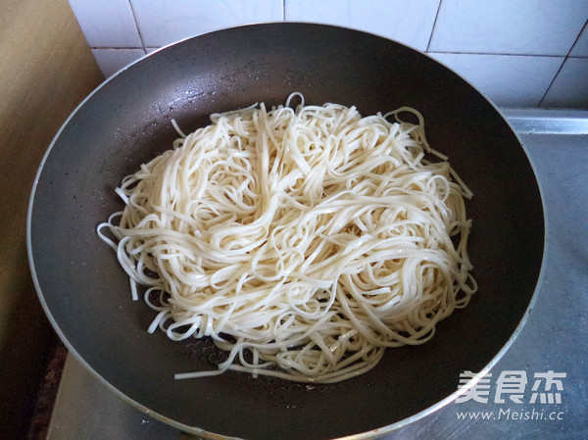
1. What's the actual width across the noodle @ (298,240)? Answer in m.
Roughly 0.215 metres
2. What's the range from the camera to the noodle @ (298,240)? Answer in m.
Roughly 0.323 metres
